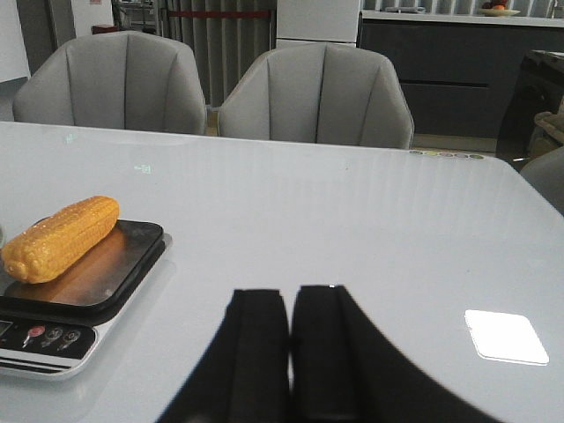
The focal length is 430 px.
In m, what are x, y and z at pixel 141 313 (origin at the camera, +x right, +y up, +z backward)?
(-0.125, -0.102, -0.396)

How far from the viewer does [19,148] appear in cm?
79.3

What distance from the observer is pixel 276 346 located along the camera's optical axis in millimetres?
88

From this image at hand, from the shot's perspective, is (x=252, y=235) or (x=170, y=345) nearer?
(x=170, y=345)

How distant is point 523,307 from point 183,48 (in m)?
1.009

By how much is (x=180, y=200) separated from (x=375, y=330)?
551mm

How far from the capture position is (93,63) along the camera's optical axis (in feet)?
3.761

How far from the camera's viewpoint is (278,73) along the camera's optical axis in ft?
3.662

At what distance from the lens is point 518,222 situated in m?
0.589

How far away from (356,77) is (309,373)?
3.520 feet

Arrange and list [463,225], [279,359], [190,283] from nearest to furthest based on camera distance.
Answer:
[279,359], [190,283], [463,225]

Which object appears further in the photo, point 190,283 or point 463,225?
point 463,225

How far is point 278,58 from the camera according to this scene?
3.664 feet

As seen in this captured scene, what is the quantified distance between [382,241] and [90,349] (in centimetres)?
34.1

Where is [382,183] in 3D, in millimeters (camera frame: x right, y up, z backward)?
(164, 28, -696)

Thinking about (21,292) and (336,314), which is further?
(21,292)

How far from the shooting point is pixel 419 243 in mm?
530

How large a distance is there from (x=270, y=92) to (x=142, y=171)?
0.507m

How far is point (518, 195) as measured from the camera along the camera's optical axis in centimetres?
66.8

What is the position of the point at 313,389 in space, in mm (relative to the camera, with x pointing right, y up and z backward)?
(6, -34, -78)

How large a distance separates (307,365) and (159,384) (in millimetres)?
280

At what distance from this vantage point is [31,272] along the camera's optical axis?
1.148 feet

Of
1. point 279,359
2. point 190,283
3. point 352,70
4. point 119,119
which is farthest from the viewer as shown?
point 119,119
